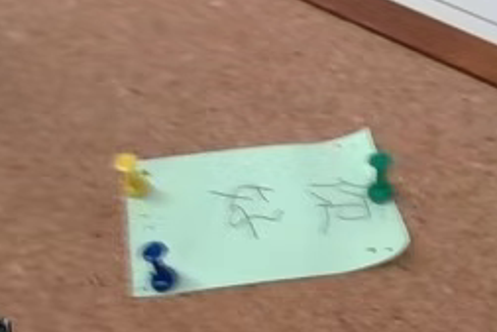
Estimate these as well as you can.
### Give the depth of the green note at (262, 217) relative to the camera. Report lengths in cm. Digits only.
21.6

